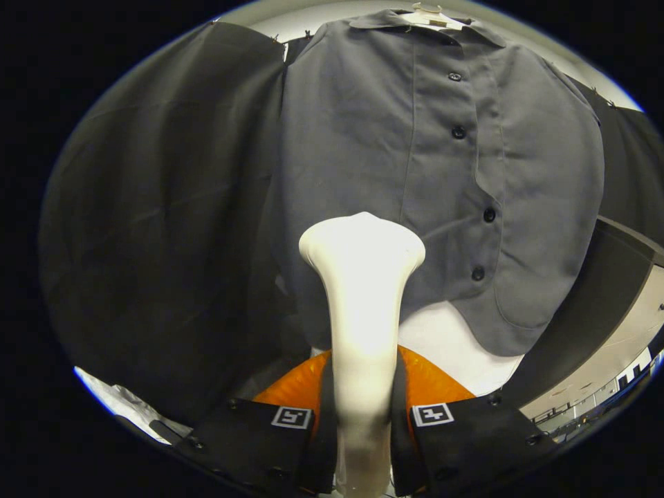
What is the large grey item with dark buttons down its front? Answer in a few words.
A grey button-up shirt
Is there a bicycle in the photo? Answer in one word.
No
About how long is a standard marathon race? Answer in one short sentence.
A marathon is about 42.2 kilometres long.
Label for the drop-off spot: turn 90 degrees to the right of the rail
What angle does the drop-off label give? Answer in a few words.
90 degrees
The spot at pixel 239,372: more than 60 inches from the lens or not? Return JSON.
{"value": false}
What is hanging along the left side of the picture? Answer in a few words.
A black cloth curtain
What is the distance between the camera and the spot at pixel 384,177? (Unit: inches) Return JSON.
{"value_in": 8.4}
